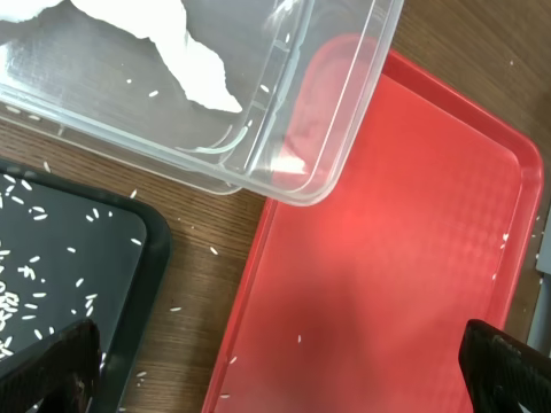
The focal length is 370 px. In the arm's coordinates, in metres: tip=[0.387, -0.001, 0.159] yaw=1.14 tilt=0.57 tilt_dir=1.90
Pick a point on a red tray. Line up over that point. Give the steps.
Red tray: at (382, 264)
Going straight down, the gripper lands at: (175, 240)
Gap right in the picture ~ 0.176 m
Gap up in the picture ~ -0.033 m
Picture right, in the arm's axes = (cos(yaw), sin(yaw)) = (cos(1.14), sin(1.14)) = (0.418, 0.909)
Picture up, in the arm's axes = (-sin(yaw), cos(yaw)) = (-0.909, 0.418)
Move = gap right * picture right + gap up * picture up = 0.176 * (0.418, 0.909) + (-0.033) * (-0.909, 0.418) = (0.104, 0.146) m
Goal = tip + move = (0.387, -0.001) + (0.104, 0.146) = (0.491, 0.145) m
Distance to move = sqrt(0.104**2 + 0.146**2) = 0.179 m
Lined up before the move (within 0.02 m)? 0.179 >= 0.02, so no
